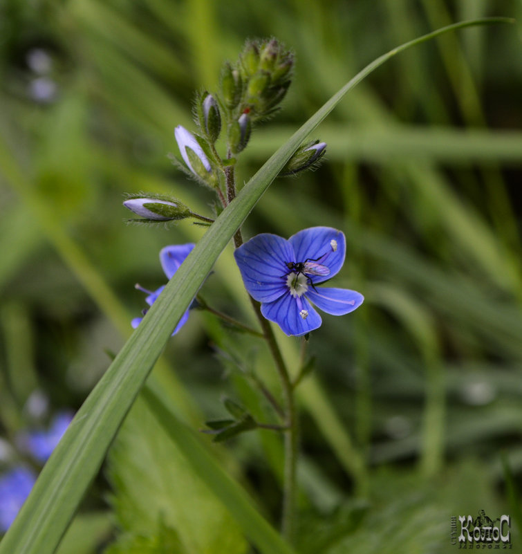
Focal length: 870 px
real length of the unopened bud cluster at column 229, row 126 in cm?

approximately 2.0 centimeters

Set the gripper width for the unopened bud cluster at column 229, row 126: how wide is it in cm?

approximately 1.1 centimeters

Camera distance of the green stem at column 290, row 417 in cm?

approximately 8.6 centimeters

